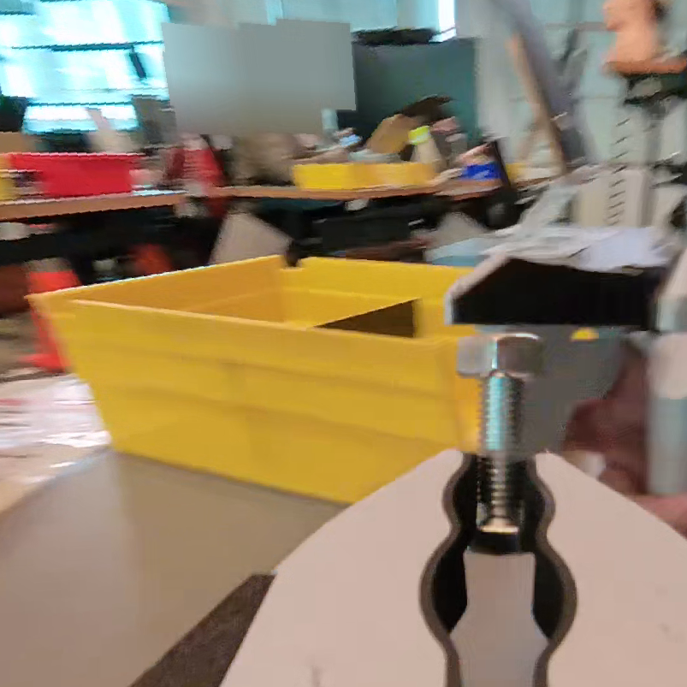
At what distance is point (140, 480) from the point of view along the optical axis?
0.458 m

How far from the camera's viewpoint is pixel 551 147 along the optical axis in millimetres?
1193

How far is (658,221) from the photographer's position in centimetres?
273.4

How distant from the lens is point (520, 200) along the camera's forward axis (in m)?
4.751

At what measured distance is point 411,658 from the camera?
0.246 ft

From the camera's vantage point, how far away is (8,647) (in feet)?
0.981

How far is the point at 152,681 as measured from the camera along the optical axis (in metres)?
0.078
